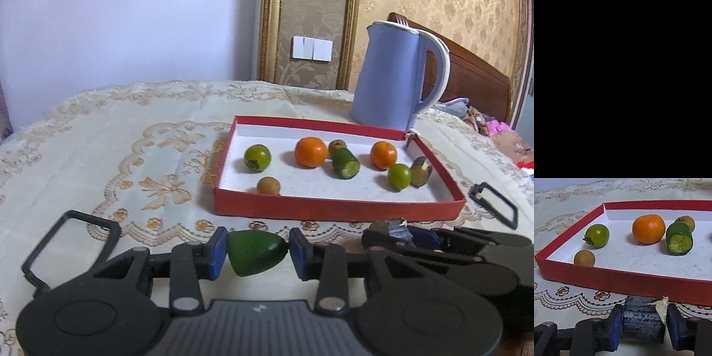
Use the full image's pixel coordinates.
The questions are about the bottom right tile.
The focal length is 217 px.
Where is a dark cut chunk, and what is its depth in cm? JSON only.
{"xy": [643, 321], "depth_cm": 12.3}
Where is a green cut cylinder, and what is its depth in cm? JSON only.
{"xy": [679, 240], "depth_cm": 25.6}
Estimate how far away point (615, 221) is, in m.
0.392
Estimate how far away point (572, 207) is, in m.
0.514
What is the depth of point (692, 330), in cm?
9.5
